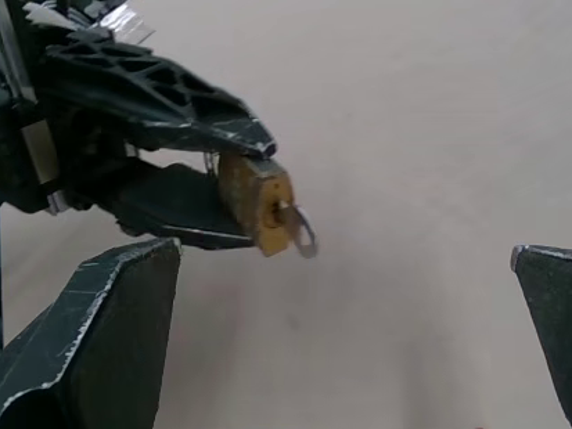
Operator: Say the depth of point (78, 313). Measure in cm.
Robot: 6.8
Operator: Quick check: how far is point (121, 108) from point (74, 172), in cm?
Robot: 3.6
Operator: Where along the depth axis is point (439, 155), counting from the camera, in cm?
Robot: 25.0
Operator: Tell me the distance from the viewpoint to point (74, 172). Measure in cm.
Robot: 17.0
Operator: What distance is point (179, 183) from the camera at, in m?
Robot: 0.170
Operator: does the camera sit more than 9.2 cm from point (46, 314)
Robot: nope
